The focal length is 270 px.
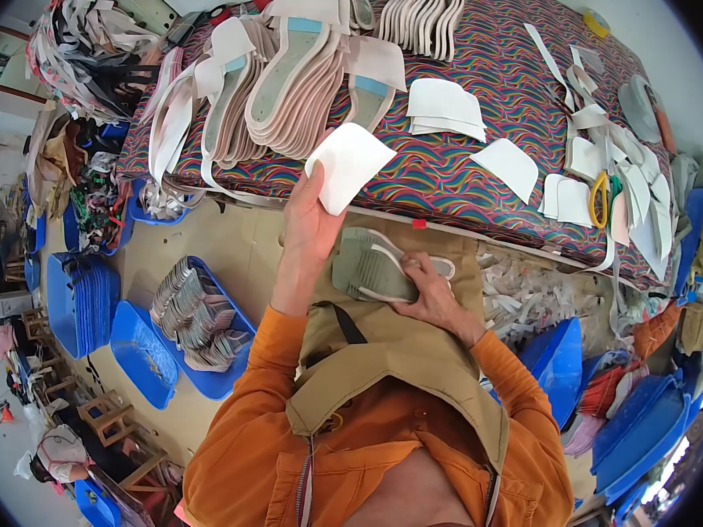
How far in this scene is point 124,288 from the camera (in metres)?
1.343

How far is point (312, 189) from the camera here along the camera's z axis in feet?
0.985

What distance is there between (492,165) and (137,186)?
1581mm

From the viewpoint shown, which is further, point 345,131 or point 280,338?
point 280,338

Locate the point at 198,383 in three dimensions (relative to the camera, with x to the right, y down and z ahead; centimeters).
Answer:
(-73.3, 58.7, 106.6)

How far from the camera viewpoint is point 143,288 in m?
1.309

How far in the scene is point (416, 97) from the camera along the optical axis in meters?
0.358

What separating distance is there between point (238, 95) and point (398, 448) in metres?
0.446

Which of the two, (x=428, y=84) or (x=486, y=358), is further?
(x=486, y=358)

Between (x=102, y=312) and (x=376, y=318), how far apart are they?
178.5cm

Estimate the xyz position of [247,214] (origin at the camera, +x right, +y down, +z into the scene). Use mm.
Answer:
(-452, -213, 1105)

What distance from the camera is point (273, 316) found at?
0.355 metres

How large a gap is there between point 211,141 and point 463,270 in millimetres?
498

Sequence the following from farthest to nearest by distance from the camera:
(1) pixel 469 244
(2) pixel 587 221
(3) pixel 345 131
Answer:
(1) pixel 469 244 > (2) pixel 587 221 > (3) pixel 345 131

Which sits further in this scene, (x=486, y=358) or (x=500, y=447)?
(x=486, y=358)

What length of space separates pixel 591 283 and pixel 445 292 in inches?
48.79

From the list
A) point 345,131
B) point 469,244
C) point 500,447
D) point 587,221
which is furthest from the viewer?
point 469,244

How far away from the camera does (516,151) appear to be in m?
0.362

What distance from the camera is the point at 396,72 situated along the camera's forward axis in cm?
33.8

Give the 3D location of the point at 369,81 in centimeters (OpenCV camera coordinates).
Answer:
(3.2, -29.8, 37.0)

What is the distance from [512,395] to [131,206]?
175.2 cm

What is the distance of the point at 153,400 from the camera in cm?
116.4

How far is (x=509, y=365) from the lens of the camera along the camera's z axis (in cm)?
37.4
